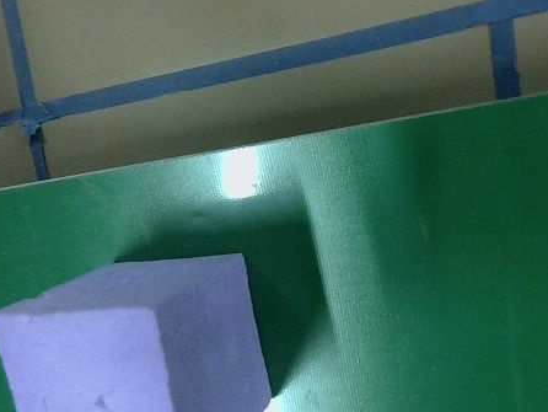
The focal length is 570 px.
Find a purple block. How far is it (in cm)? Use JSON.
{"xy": [130, 354], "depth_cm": 16.7}
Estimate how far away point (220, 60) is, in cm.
27.1
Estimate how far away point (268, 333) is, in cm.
21.5
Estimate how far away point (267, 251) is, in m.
0.21
